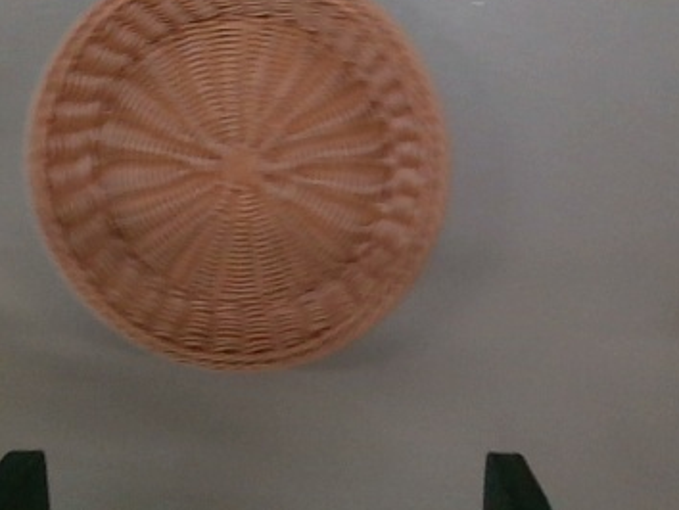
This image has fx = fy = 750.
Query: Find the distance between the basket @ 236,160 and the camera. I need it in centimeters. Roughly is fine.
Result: 56cm
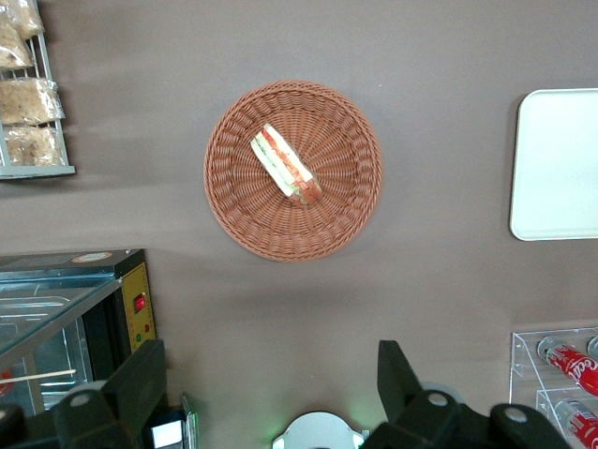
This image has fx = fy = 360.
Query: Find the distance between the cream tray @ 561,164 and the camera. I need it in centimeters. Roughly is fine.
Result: 64cm
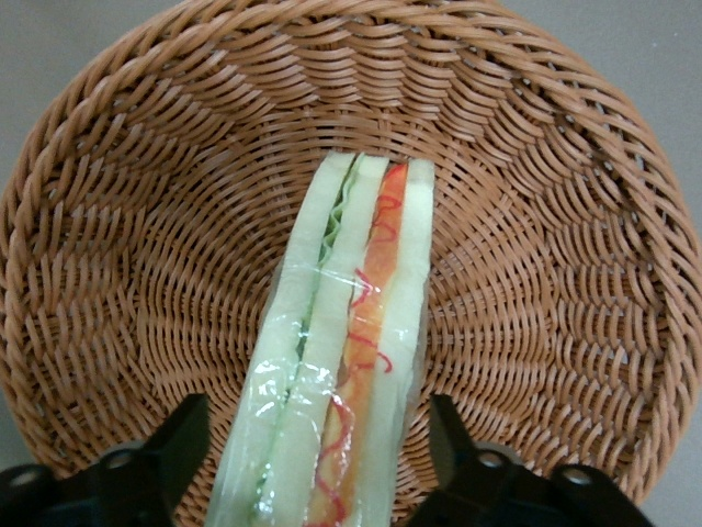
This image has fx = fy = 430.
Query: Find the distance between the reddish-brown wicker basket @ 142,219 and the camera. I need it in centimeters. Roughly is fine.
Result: 21cm
